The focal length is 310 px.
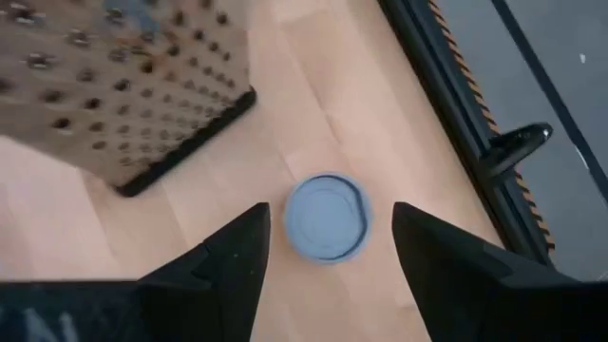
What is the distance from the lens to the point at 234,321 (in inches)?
2.77

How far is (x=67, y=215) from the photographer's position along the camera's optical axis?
0.213 meters

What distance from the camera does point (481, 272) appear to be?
62mm

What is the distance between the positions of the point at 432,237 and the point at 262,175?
17.8 cm

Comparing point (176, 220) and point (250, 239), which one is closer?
point (250, 239)

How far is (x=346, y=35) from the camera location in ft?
0.917

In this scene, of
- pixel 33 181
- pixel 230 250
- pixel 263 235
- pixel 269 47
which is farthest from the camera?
pixel 269 47

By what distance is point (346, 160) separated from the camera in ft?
0.852

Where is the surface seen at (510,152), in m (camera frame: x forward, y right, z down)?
(0.254, 0.173, -0.015)

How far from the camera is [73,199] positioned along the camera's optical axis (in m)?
0.216

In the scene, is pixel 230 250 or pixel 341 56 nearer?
pixel 230 250

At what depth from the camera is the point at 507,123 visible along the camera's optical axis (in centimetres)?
77.2

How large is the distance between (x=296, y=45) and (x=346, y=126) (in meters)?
0.084

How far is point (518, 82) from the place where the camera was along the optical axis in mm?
835

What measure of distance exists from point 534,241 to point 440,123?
0.427 ft

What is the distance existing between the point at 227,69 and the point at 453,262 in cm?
16.4

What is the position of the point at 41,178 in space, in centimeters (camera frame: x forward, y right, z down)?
(21.4, -18.4, 0.6)

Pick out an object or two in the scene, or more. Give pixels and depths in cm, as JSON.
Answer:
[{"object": "blue-topped can", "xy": [325, 216], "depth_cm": 22.9}, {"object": "grater", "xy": [124, 86], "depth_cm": 13.5}]
